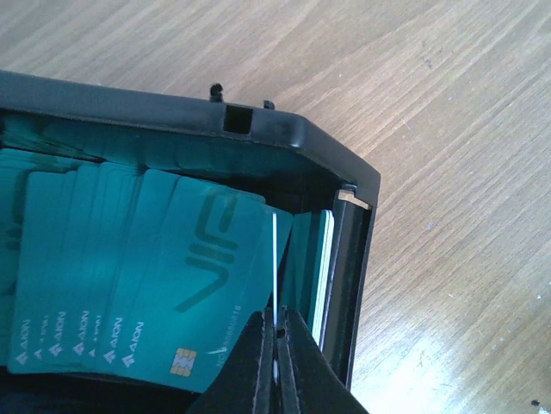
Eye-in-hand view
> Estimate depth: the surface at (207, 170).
0.135 m.
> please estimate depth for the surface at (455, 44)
0.173 m.
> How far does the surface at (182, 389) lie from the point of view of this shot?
0.145 m.
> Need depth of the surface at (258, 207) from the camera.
0.145 m.
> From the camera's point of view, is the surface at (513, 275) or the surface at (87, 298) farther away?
The surface at (513, 275).
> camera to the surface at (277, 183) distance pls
0.139 m.
